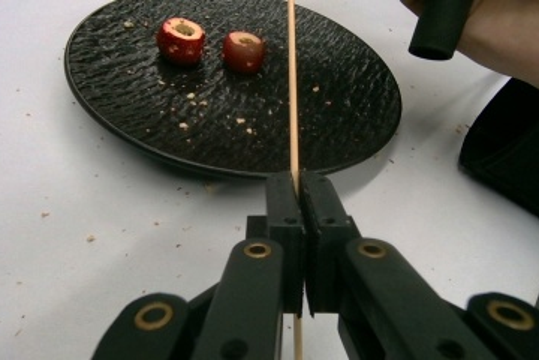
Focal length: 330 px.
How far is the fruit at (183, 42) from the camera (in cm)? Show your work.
True size ≈ 2.8 cm
Opposite edges: (157, 42), (202, 42)
Size in pixels = 202 - 157 = 45 px
Distance from the camera = focal length × true size / size in pixels = 330 × 2.8 / 45 = 20.5 cm
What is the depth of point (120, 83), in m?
0.181
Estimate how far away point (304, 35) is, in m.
0.262
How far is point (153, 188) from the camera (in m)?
0.159
